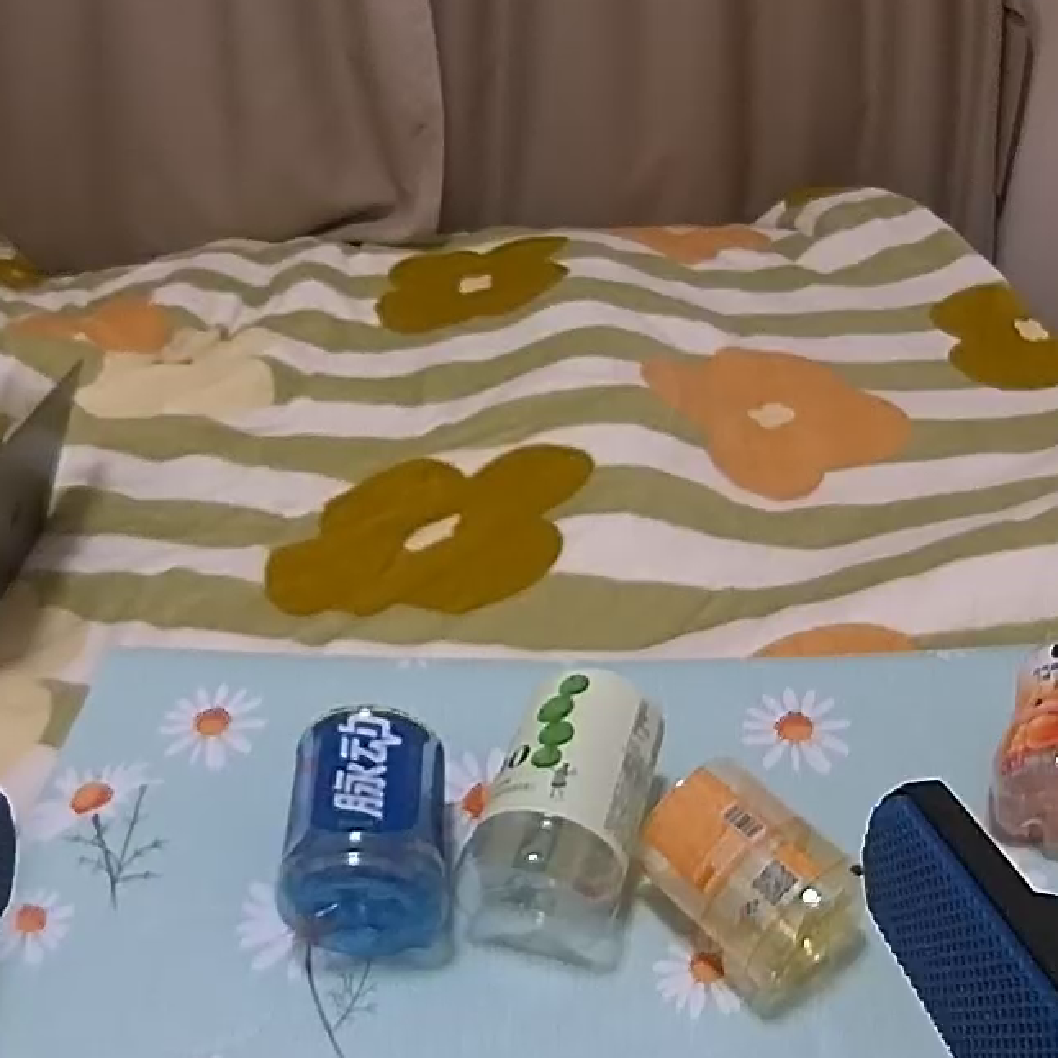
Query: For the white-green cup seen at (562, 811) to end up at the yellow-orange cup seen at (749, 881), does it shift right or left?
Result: right
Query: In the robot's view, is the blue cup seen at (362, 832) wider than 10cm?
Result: no
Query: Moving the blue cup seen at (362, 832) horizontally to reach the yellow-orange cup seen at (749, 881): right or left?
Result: right
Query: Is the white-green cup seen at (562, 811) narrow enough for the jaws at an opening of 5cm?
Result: no
